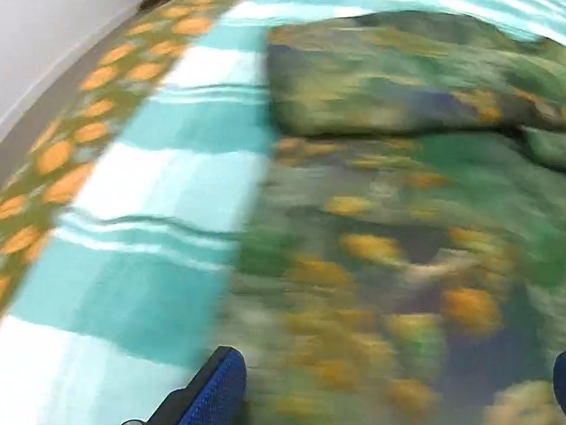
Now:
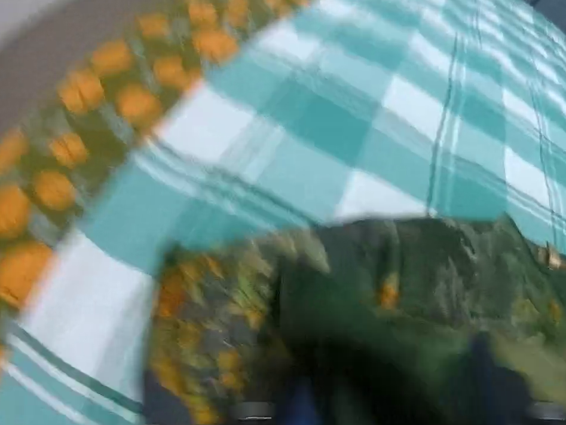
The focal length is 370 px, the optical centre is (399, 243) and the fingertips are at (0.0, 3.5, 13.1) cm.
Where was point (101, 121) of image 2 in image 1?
[118, 87]
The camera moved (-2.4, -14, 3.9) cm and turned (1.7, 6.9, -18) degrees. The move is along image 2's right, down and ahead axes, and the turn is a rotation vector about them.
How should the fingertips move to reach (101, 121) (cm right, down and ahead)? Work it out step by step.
In image 1: (118, 87)
Lens distortion: too large to triangulate
Depth: about 20.0 cm
Right of the camera: about -22.6 cm
Down from the camera: about -9.2 cm
Offset = (right, down, depth) - fingertips = (-22.6, -9.2, 20.0) - (0.0, 3.5, 13.1) = (-22.6, -12.7, 6.9) cm
Would the fingertips close on that exact spot? no
